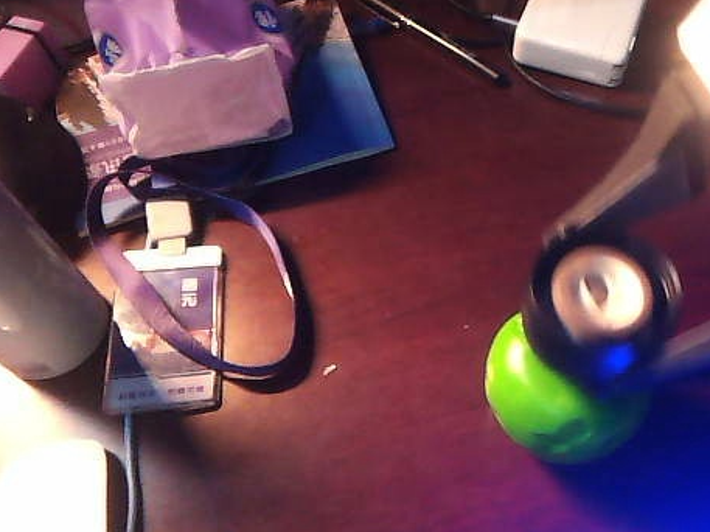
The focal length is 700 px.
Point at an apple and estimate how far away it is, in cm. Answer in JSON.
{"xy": [558, 400], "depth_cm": 31.0}
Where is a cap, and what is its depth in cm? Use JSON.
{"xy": [602, 301], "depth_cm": 28.4}
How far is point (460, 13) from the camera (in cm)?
54.0
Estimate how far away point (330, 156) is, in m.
0.468
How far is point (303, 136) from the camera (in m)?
0.473
